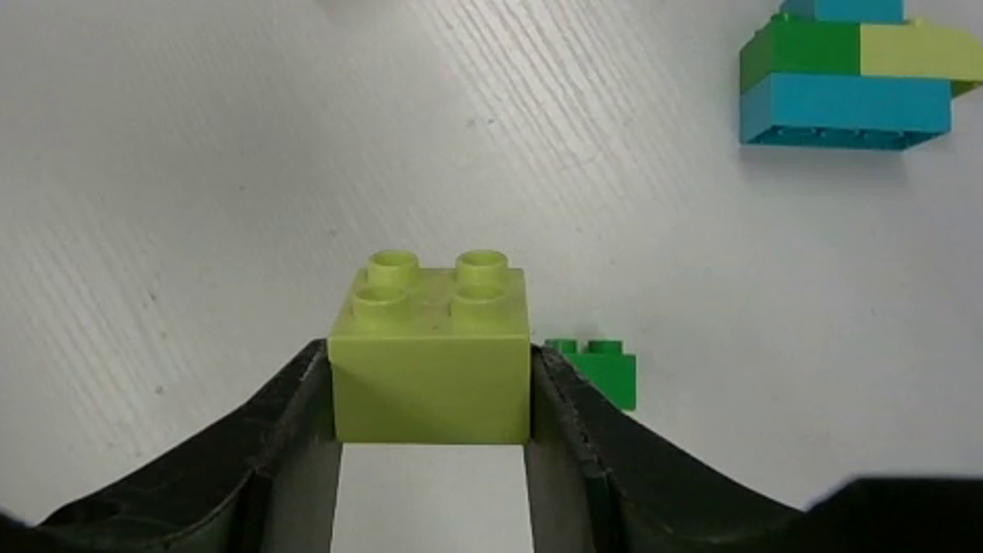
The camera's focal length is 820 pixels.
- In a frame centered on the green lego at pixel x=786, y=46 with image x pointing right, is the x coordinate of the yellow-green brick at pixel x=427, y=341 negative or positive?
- negative
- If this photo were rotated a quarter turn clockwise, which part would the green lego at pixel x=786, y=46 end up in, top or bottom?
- bottom
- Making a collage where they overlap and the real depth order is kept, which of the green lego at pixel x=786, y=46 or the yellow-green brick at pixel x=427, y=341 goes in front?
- the yellow-green brick
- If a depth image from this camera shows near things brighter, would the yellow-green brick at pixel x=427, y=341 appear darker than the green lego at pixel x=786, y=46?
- no
